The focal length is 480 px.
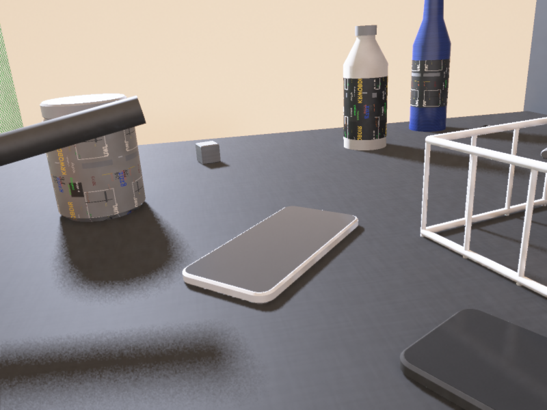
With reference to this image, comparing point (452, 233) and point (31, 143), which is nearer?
point (31, 143)

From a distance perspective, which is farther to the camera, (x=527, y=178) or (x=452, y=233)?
(x=527, y=178)

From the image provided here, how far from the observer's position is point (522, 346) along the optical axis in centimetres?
24.0

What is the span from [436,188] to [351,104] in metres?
0.221

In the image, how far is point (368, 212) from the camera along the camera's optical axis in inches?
17.81

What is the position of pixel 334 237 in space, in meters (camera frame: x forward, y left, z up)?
(0.382, -0.049, -0.026)

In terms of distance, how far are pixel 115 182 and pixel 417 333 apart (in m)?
0.318

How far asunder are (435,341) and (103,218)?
339 mm

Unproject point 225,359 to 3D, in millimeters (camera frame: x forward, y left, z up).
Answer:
(255, 25, -83)

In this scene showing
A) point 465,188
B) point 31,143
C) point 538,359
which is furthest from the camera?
point 465,188

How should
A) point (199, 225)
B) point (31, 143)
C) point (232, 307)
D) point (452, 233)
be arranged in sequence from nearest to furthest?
1. point (232, 307)
2. point (31, 143)
3. point (452, 233)
4. point (199, 225)

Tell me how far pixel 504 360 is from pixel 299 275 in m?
0.143

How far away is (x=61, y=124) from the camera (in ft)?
1.123

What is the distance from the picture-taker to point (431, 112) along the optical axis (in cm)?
78.5

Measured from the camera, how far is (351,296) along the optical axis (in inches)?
12.21

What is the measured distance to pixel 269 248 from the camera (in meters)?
0.368

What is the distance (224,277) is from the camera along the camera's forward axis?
12.88 inches

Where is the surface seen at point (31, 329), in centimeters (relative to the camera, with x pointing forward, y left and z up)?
(29.4, 14.9, -7.7)

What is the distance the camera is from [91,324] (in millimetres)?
295

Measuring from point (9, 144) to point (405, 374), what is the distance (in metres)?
0.297

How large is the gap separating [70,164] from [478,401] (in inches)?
15.24

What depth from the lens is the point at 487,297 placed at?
0.300 metres

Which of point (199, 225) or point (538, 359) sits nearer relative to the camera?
point (538, 359)
